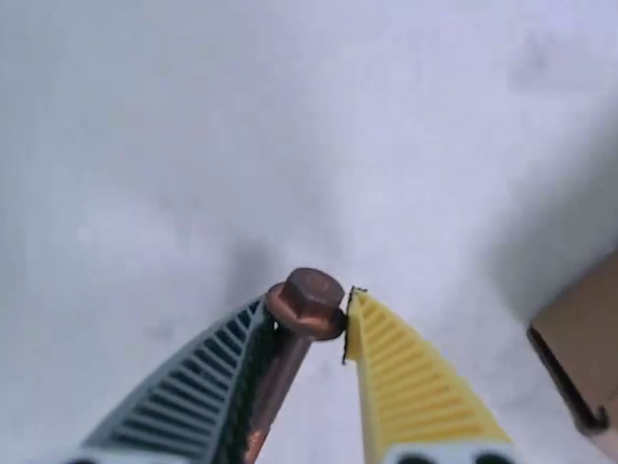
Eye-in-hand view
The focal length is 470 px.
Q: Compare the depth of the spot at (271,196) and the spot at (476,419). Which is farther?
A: spot at (271,196)
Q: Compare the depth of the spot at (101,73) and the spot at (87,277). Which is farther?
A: spot at (87,277)
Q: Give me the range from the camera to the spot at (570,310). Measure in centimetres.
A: 14.1
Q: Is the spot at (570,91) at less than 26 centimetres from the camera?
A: Yes.
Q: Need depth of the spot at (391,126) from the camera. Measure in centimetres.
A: 12.7
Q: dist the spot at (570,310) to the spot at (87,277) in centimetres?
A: 14.7
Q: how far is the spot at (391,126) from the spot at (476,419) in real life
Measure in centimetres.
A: 7.6
